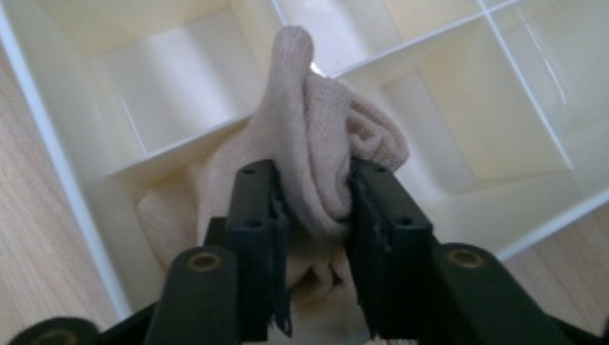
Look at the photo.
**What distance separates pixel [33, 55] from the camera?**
9 cm.

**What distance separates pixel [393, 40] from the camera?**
18 cm.

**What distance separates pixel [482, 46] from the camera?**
14 cm.

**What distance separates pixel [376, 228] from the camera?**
7 cm.

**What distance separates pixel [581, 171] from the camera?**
13 cm.

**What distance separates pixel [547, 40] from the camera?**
19 cm.

